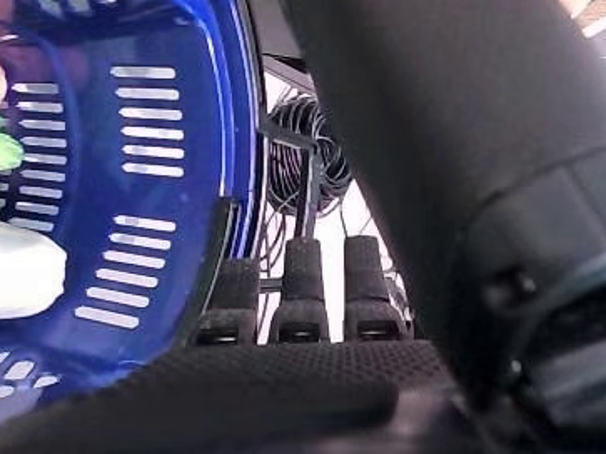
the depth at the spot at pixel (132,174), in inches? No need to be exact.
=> Estimated at 16 inches.
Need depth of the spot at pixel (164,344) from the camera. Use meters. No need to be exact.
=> I'd estimate 0.38 meters.
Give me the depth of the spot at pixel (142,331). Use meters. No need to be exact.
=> It's 0.39 meters away.
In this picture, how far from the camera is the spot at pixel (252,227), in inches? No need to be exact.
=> Somewhere near 16 inches.
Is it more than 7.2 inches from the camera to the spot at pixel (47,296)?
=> Yep
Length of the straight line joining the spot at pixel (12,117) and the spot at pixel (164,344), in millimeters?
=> My estimate is 223 millimeters.
